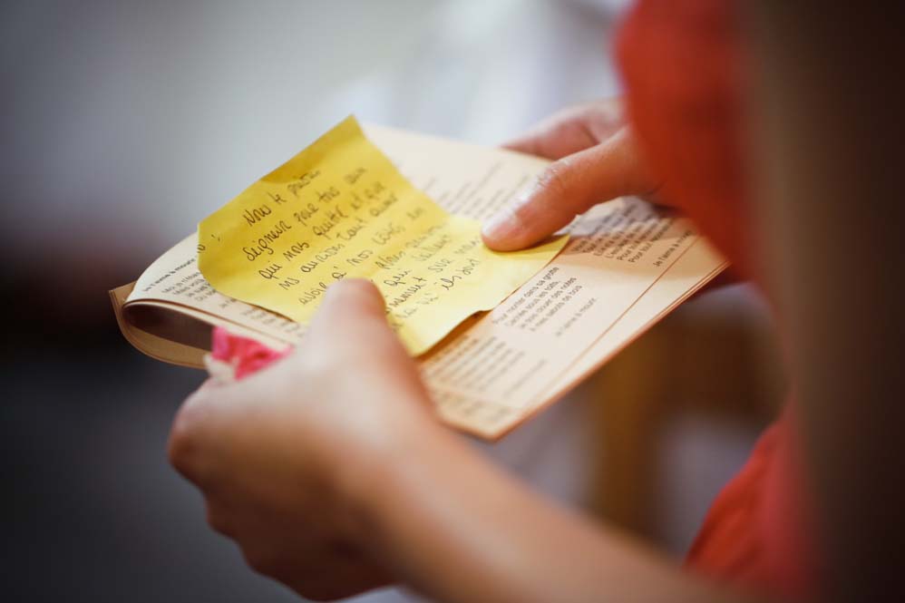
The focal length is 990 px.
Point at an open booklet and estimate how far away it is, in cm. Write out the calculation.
Pixel: (491, 344)
Edges: (115, 307), (723, 267)
Span in pixels = sqrt((723 - 115)^2 + (307 - 267)^2) = 609 px
True span ≈ 17.6 cm
Depth = focal length * true span / span in pixels = 990 * 17.6 / 609 = 28.6 cm
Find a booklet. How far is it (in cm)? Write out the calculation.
Pixel: (396, 245)
Edges: (115, 290), (718, 272)
Span in pixels = sqrt((718 - 115)^2 + (290 - 272)^2) = 603 px
True span ≈ 18.0 cm
Depth = focal length * true span / span in pixels = 990 * 18.0 / 603 = 29.6 cm
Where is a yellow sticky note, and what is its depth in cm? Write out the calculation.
Pixel: (358, 242)
Edges: (203, 220), (532, 275)
Span in pixels = sqrt((532 - 203)^2 + (275 - 220)^2) = 334 px
True span ≈ 10.3 cm
Depth = focal length * true span / span in pixels = 990 * 10.3 / 334 = 30.5 cm
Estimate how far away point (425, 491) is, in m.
0.207
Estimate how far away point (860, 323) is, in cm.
19.3
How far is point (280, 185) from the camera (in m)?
0.313
